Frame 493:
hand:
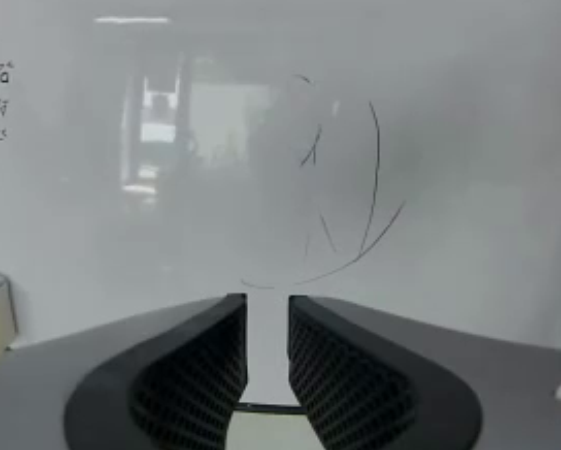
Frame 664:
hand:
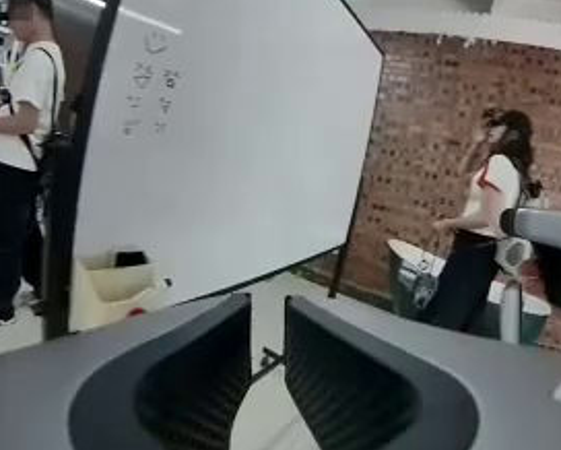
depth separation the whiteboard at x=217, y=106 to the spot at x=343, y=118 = 48 cm
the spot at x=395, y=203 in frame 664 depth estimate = 258 cm
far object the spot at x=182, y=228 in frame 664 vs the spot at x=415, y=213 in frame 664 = The spot at x=415, y=213 in frame 664
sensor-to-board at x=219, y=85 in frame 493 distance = 36 cm
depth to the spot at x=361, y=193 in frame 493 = 41 cm
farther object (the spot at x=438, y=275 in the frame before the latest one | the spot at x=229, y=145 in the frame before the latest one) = The spot at x=438, y=275 in the frame before the latest one
